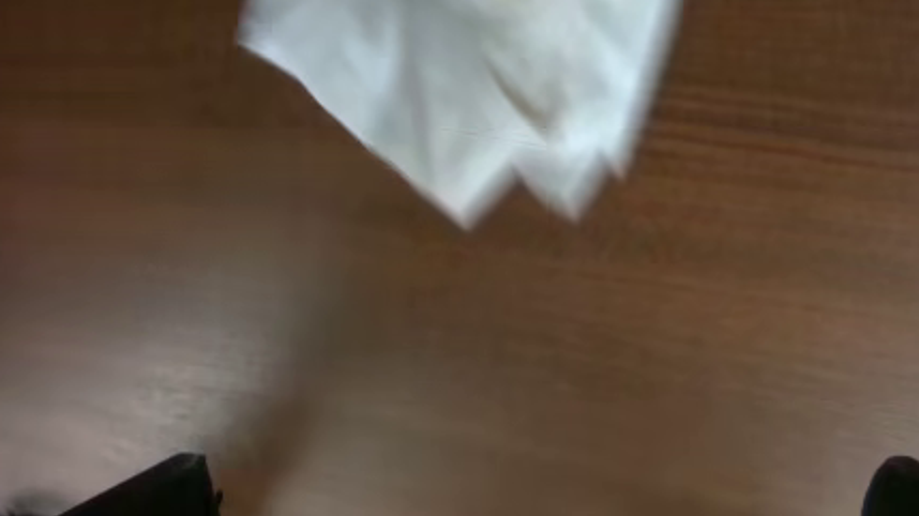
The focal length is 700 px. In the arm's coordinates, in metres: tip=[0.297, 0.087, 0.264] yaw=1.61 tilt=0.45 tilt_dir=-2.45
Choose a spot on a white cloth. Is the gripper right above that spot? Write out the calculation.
White cloth: at (463, 20)
Spot straight below the gripper: (696, 267)
Error right in the image: about -0.124 m
Error up in the image: about 0.130 m
Image right, in the arm's axes = (cos(yaw), sin(yaw)) = (cos(1.61), sin(1.61)) = (-0.039, 0.999)
Image up, in the arm's axes = (-sin(yaw), cos(yaw)) = (-0.999, -0.039)
Move = error right * image right + error up * image up = -0.124 * (-0.039, 0.999) + 0.130 * (-0.999, -0.039) = (-0.125, -0.129) m
Goal = tip + move = (0.297, 0.087) + (-0.125, -0.129) = (0.172, -0.042) m
Length of the move = sqrt((-0.125)^2 + (-0.129)^2) = 0.180 m
Lined up (within 0.02 m)? 0.180 >= 0.02, so no
